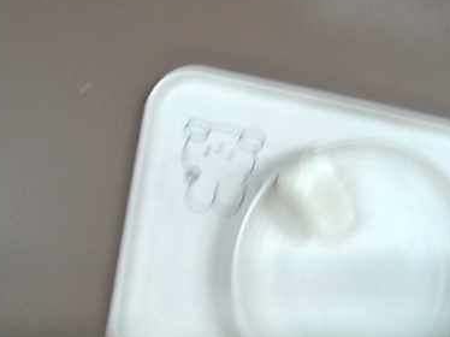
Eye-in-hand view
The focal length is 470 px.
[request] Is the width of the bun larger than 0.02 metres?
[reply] Yes.
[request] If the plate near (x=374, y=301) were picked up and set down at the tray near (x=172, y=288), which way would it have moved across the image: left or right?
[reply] Left.
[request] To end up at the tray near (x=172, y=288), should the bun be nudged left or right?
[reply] Left.
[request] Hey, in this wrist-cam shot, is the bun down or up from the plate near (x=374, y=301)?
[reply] Up.
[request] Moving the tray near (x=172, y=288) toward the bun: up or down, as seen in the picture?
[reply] Up.
